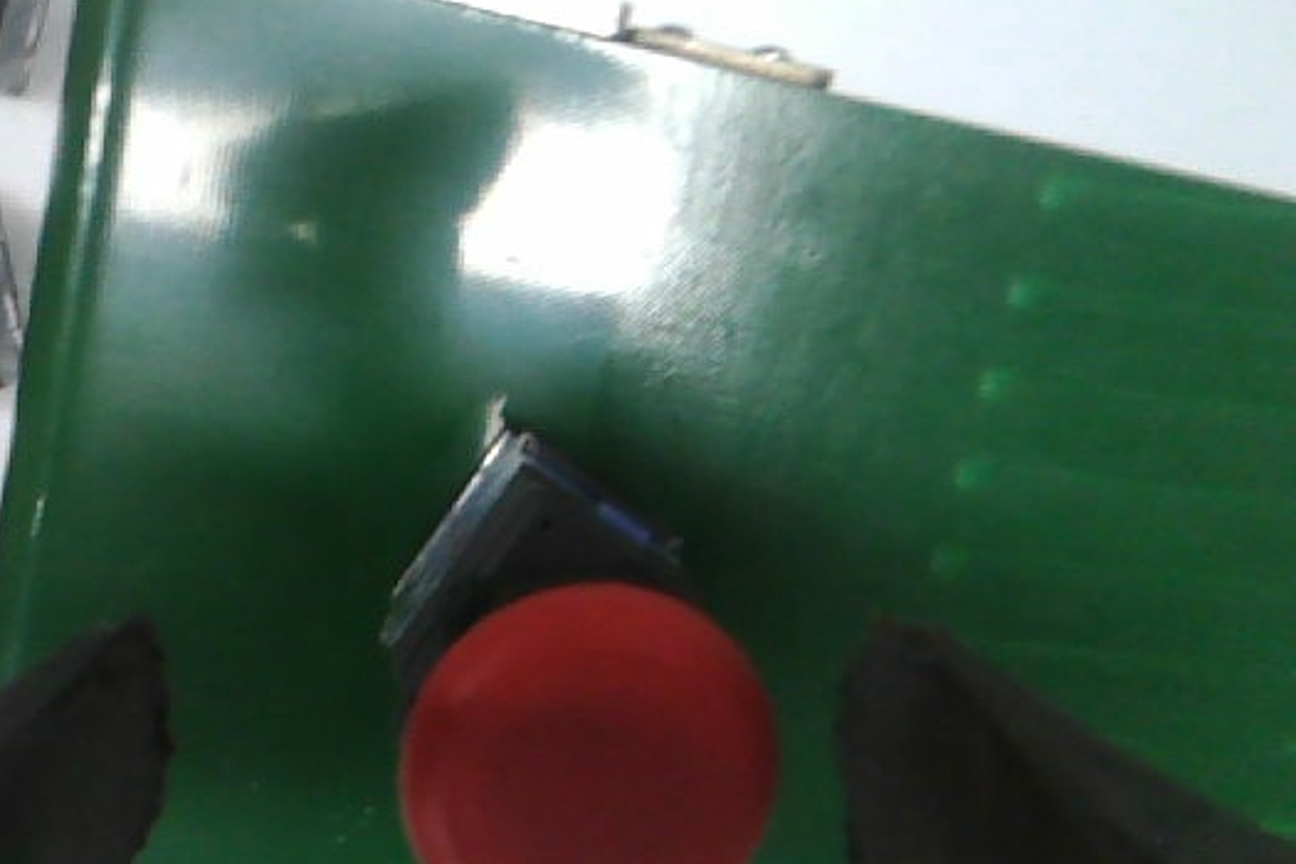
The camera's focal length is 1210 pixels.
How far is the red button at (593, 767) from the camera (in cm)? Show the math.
Real span ≈ 4.5 cm
Endpoints: (403, 767), (776, 767)
Span in pixels = 776 - 403 = 373 px
Depth = focal length × real span / span in pixels = 1210 × 4.5 / 373 = 14.6 cm
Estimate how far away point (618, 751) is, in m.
0.140
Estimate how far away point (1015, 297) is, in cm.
19.1
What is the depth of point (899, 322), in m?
0.190
